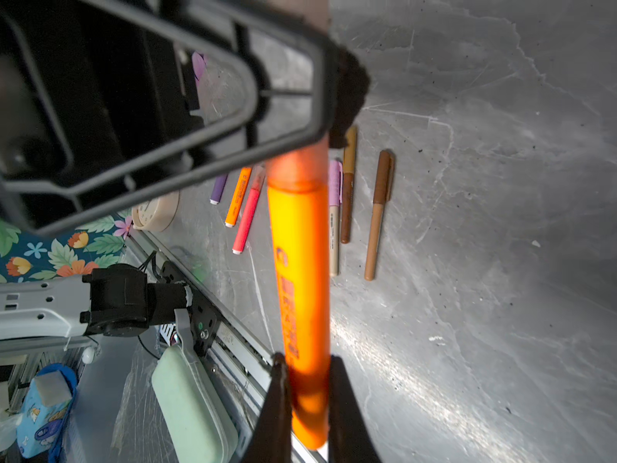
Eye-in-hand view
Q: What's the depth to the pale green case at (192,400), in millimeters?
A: Approximately 352 millimeters
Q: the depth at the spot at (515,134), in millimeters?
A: Approximately 235 millimeters
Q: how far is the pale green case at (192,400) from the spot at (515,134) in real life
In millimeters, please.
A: Approximately 465 millimeters
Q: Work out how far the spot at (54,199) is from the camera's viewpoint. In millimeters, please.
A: Approximately 62 millimeters
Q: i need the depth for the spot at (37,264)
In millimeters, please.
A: Approximately 552 millimeters
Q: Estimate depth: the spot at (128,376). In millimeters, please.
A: Approximately 529 millimeters
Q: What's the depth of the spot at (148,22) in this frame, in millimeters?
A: Approximately 46 millimeters
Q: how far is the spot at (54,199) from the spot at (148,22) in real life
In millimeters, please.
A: Approximately 45 millimeters
